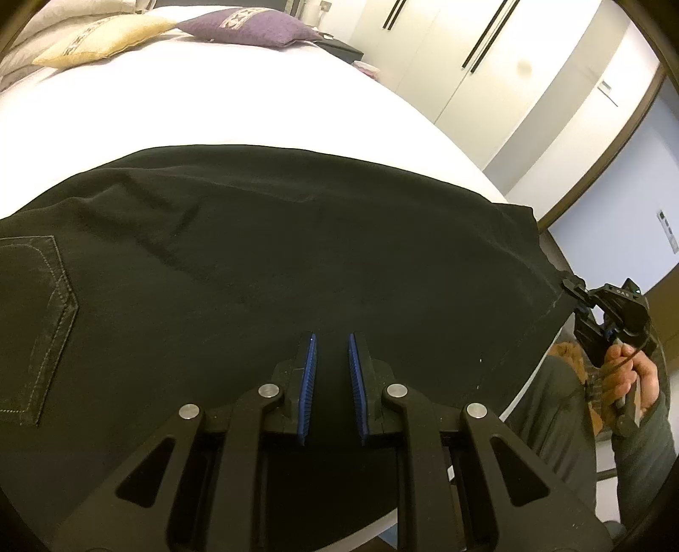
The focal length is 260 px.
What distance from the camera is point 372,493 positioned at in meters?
0.095

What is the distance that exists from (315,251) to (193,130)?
9.36 inches

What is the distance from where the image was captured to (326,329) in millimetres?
134

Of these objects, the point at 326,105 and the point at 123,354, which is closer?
the point at 123,354

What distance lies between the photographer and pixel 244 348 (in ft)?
0.389

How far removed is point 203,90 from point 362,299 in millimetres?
418

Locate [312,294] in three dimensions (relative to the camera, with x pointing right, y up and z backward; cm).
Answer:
(-1.1, -0.9, -14.4)

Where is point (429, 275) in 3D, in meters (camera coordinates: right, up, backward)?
(0.068, 0.001, -0.176)

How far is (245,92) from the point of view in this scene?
33.4 centimetres

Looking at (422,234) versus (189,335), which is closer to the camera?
(189,335)

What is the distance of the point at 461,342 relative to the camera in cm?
15.3

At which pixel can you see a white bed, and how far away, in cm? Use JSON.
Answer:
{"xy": [212, 114], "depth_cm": 27.2}

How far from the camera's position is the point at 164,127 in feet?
0.753

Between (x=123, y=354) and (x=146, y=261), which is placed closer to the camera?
(x=123, y=354)

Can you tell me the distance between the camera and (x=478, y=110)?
0.990 metres

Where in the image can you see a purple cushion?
[251, 26]

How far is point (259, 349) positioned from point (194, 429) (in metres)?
0.066

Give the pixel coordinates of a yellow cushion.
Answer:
(101, 37)

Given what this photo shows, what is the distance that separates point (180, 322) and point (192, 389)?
3.4 cm

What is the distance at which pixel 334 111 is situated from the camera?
370 millimetres
